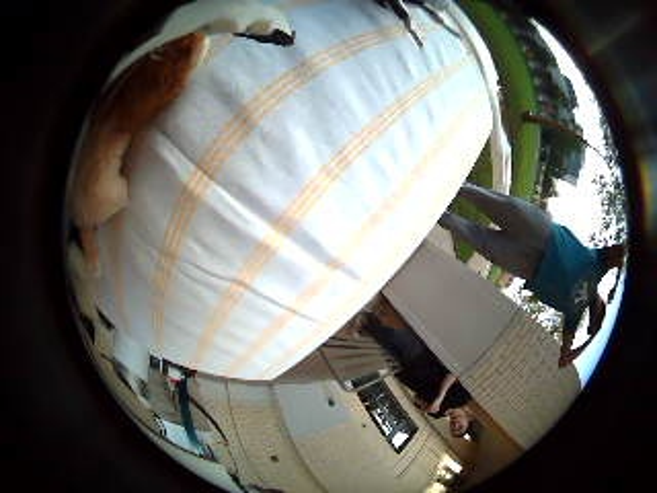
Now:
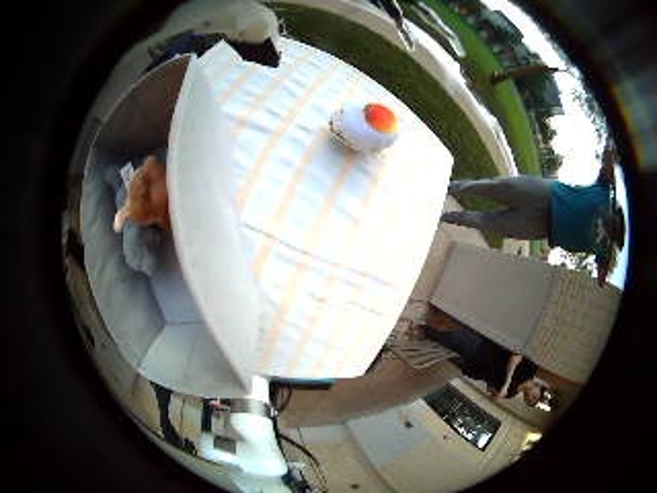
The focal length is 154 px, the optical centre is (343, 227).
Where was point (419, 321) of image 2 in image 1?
[366, 307]
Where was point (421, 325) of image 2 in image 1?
[366, 312]
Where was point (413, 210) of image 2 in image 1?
[437, 137]
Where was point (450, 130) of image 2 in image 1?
hidden
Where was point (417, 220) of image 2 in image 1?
[436, 161]
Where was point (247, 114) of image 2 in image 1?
out of view
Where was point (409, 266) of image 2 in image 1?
[393, 243]
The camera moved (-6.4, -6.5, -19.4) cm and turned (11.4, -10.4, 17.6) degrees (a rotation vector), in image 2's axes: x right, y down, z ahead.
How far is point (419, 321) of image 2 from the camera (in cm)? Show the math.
In image 1: (366, 307)
Lens distortion: too large to triangulate
Depth by eye ≈ 155.5 cm
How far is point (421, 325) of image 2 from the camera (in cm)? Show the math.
In image 1: (366, 312)
Lens distortion: too large to triangulate
Depth by eye ≈ 150.3 cm
